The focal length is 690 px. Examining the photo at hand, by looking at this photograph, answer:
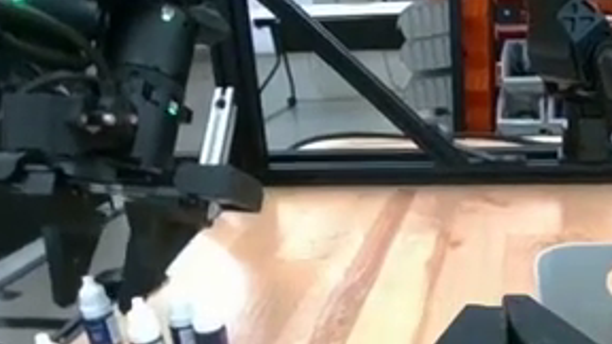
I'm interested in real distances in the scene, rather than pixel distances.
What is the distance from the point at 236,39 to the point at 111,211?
280 mm

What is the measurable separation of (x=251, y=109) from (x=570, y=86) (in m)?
0.33

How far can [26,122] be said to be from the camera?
427mm

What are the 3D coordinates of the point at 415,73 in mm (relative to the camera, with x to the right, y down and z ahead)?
(443, -395, 2737)

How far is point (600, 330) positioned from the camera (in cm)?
33.0

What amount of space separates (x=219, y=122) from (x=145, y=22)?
0.25 metres

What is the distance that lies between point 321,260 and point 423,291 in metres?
0.10

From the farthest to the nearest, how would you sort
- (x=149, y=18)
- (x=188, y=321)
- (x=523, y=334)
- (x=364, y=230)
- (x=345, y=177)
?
(x=345, y=177) > (x=364, y=230) > (x=149, y=18) > (x=188, y=321) > (x=523, y=334)

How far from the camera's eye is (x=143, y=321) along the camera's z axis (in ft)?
1.37

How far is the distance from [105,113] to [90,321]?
0.13m

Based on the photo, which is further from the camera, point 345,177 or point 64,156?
point 345,177

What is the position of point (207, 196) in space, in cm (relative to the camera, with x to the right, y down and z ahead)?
(-5.6, 1.5, 42.6)

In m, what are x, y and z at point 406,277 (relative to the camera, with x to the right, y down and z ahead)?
(0.076, 0.079, 0.506)

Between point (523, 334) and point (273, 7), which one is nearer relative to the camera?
point (523, 334)

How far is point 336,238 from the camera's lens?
596mm

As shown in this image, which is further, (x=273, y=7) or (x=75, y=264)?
(x=273, y=7)

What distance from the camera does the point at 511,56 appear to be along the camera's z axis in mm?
2426

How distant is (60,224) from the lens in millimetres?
469

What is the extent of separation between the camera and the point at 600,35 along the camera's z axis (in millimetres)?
623

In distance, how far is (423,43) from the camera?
267.0 cm

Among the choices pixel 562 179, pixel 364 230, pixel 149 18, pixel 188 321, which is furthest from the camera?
pixel 562 179

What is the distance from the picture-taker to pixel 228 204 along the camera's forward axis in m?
0.44

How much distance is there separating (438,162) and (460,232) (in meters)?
0.14
